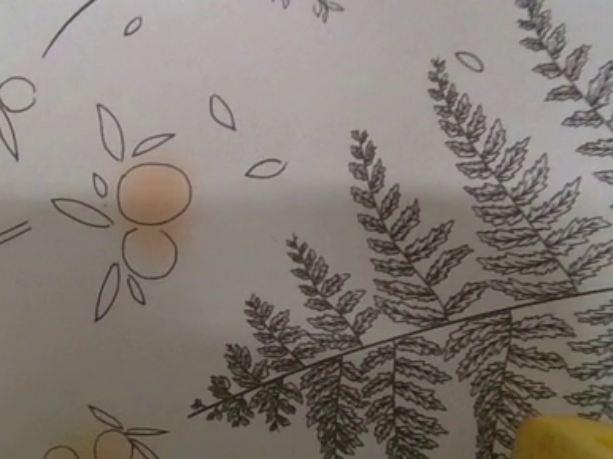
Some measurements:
Prompt: From this vantage point, how far off is pixel (575, 356)?
[A] 7.0 in
[B] 4.2 in
[C] 11.9 in
[D] 20.0 in
Response: [B] 4.2 in

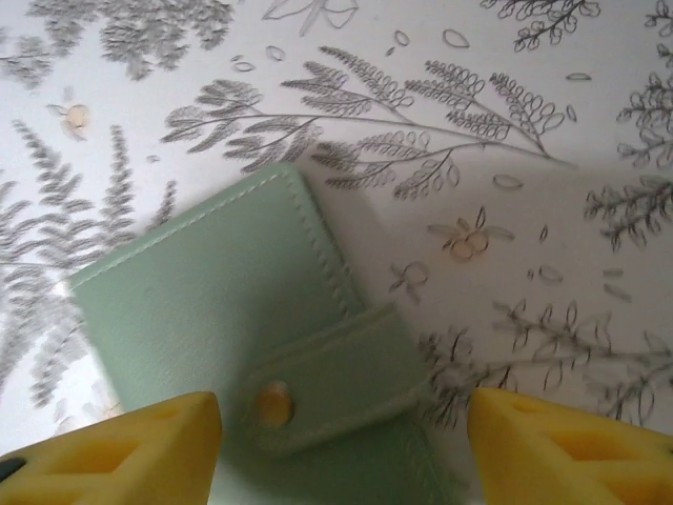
Prompt: From this vantage point, how far off is pixel (181, 106)?
[A] 8.7 in
[B] 4.8 in
Response: [B] 4.8 in

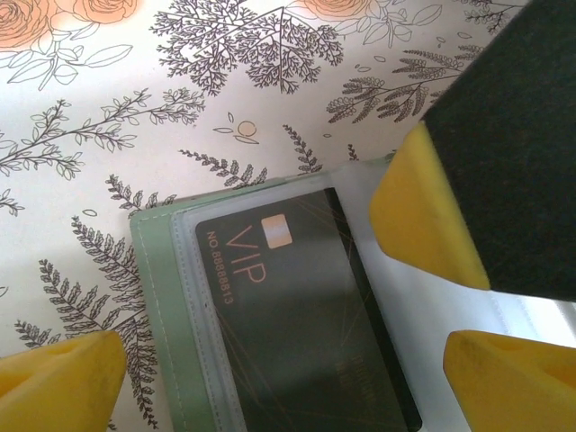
Prompt: From this vantage point, how far off is pixel (220, 314)?
[A] 7.4 in
[B] 4.5 in
Response: [B] 4.5 in

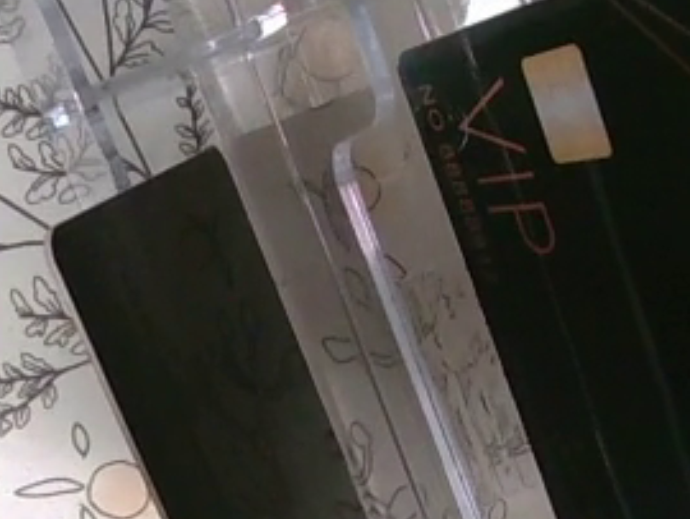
Prompt: From this vantage point, how far off is pixel (106, 512)?
[A] 5.5 in
[B] 2.7 in
Response: [A] 5.5 in

